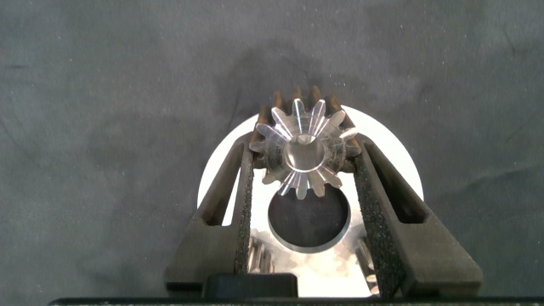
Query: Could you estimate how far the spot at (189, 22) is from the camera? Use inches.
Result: It's roughly 6.1 inches from the lens.
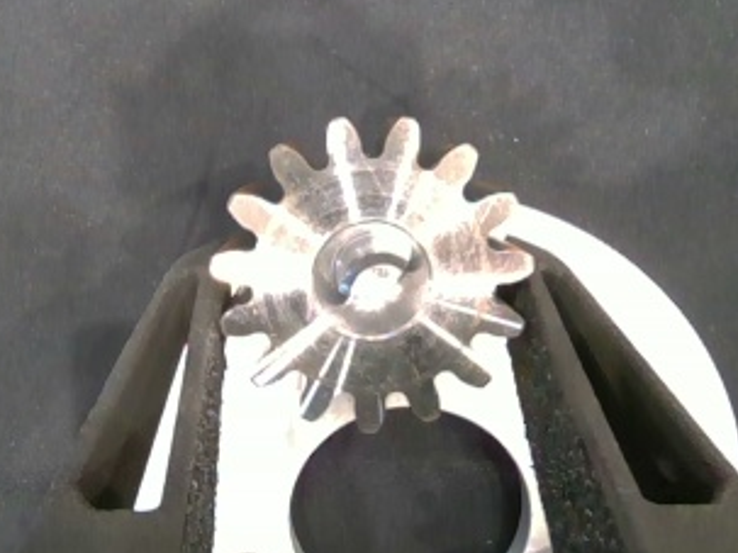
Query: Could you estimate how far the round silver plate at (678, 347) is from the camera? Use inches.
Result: It's roughly 6.3 inches from the lens.
